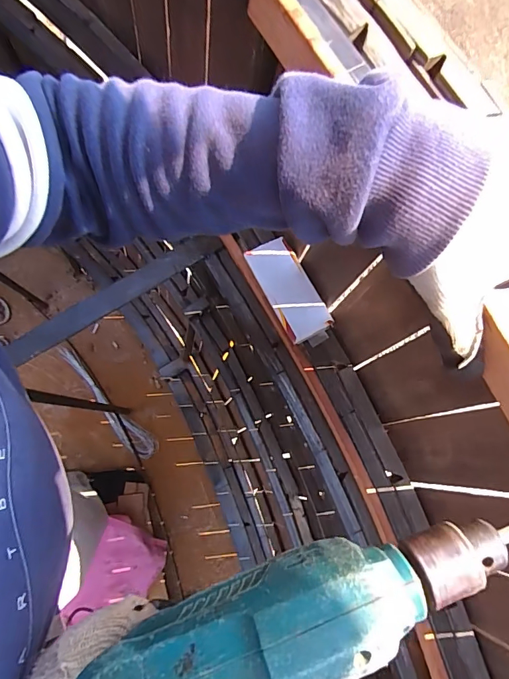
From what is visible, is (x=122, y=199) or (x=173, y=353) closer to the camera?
(x=122, y=199)

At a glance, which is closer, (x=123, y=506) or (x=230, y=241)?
(x=230, y=241)

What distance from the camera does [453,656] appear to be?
450 mm

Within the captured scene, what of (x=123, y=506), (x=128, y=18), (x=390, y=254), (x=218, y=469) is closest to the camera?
(x=390, y=254)

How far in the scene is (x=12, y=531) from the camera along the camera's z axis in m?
0.257

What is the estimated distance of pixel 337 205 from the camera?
0.193 meters

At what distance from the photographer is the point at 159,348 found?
116.2 cm

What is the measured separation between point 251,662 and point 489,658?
0.406 m

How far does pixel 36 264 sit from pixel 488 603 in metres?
1.491

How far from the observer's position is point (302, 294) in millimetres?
503

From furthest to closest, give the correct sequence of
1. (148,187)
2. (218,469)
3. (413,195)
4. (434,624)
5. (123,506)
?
1. (123,506)
2. (218,469)
3. (434,624)
4. (148,187)
5. (413,195)

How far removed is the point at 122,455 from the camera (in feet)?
4.291

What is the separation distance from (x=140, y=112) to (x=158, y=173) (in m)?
0.034

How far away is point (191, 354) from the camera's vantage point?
3.555 ft

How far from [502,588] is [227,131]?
0.460 m

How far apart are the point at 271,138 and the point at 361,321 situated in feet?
0.943

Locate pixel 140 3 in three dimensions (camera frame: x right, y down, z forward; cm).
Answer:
(-14.5, -42.8, 53.9)

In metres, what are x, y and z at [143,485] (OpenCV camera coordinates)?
(-0.324, 0.426, 1.230)

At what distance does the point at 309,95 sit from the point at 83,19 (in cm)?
61.4

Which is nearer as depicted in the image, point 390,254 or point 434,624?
point 390,254

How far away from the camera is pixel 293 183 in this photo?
0.644 feet

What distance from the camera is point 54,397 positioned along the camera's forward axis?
2.819 feet

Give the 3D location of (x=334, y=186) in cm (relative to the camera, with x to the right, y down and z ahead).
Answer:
(3.6, -6.9, 18.9)
